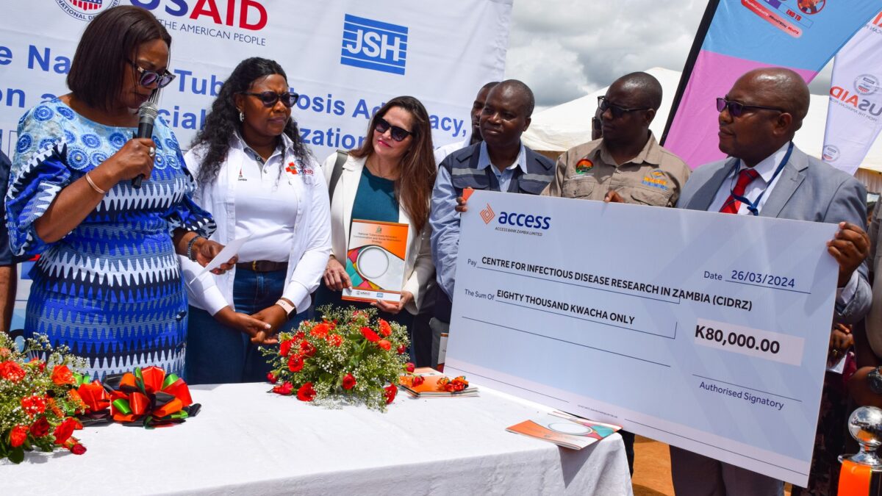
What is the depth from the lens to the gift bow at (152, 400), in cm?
209.8
